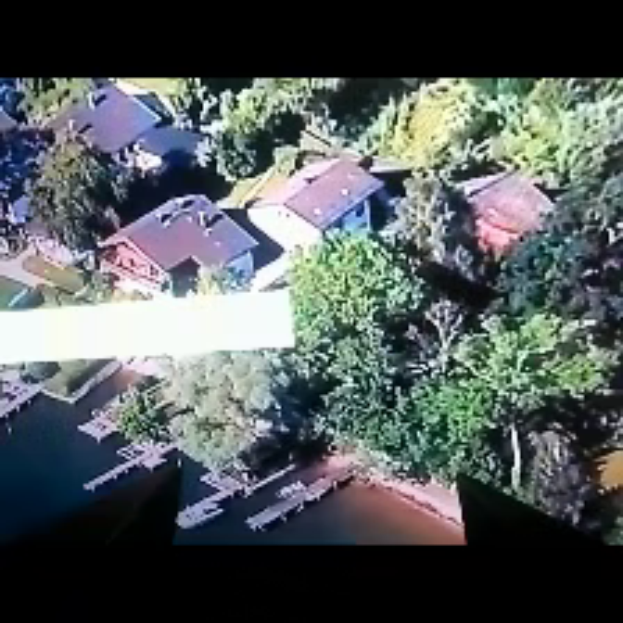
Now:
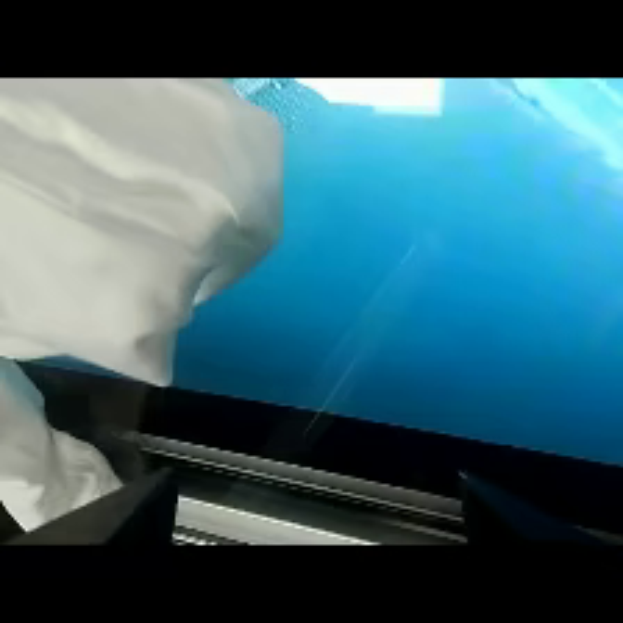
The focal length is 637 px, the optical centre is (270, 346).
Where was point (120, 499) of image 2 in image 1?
on the gripper
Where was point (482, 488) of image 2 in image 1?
on the gripper
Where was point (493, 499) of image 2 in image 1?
on the gripper
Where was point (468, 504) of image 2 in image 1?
on the gripper
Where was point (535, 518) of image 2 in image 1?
on the gripper
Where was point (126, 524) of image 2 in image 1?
on the gripper
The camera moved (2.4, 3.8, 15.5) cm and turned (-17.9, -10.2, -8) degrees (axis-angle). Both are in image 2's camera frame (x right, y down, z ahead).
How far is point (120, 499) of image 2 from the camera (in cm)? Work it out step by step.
In image 1: it moves with the camera, so can't triangulate
Estimated depth ≈ 13.8 cm
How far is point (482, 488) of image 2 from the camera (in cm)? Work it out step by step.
In image 1: it moves with the camera, so can't triangulate
Estimated depth ≈ 15.0 cm
